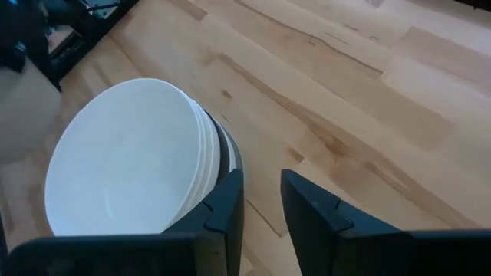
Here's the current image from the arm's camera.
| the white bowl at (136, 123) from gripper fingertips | 7in |
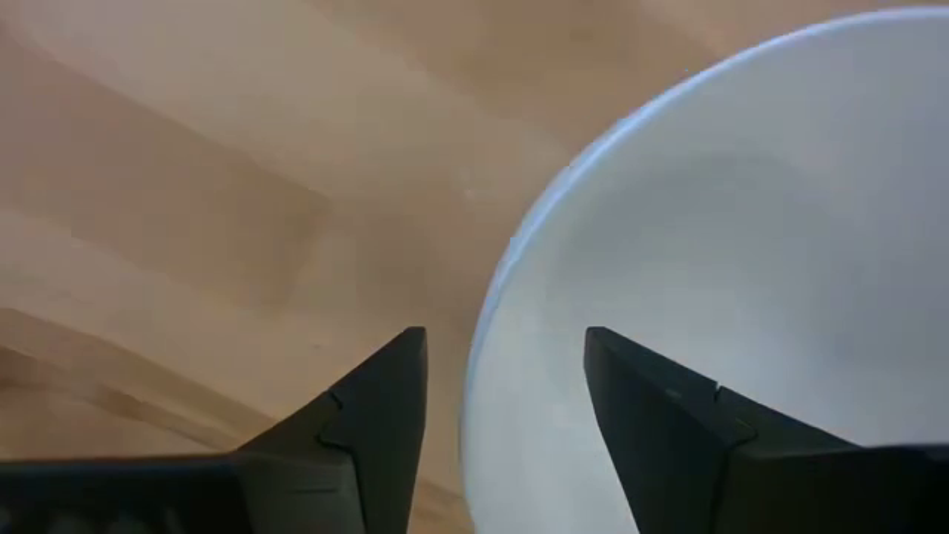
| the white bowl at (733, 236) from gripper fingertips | 3in |
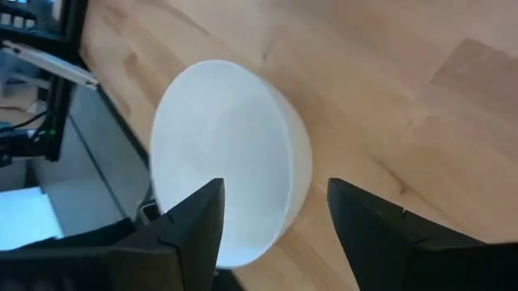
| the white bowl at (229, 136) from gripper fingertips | 6in |
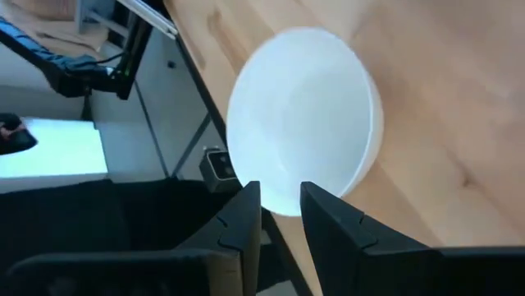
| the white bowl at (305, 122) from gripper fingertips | 7in |
